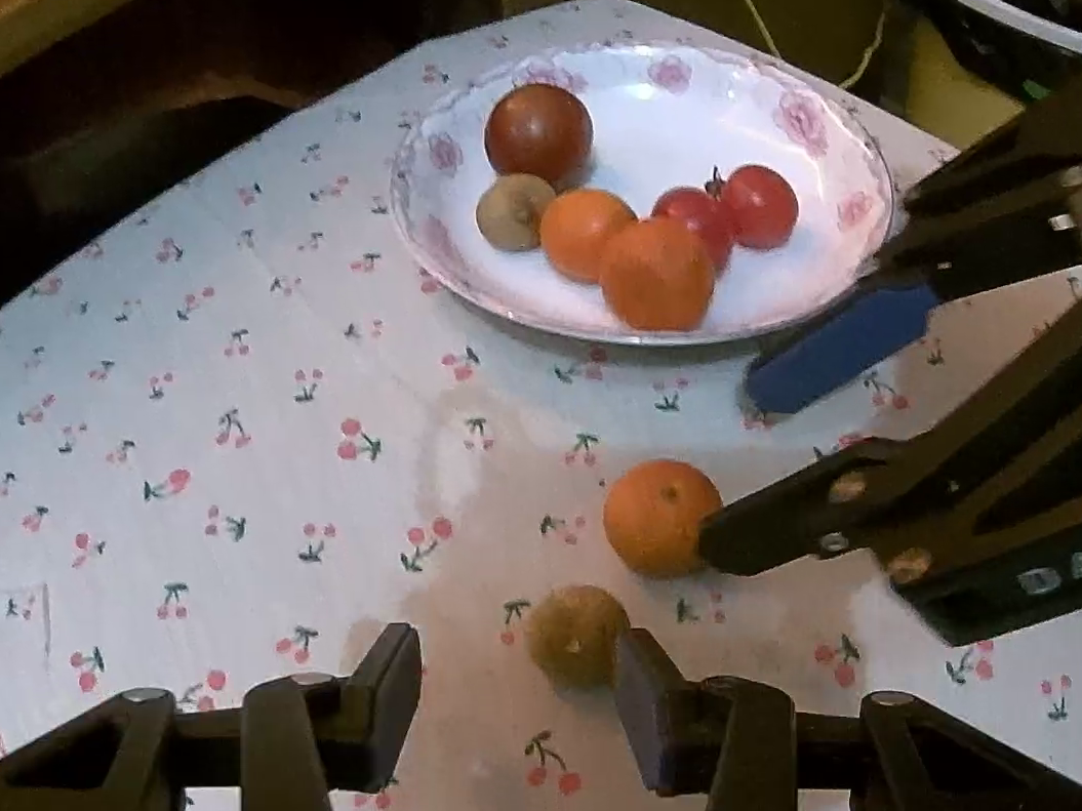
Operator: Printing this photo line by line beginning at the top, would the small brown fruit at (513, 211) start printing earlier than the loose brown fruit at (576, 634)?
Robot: Yes
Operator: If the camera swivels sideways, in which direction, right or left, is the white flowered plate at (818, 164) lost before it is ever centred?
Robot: Left
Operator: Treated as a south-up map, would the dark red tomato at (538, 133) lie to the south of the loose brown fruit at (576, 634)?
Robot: Yes
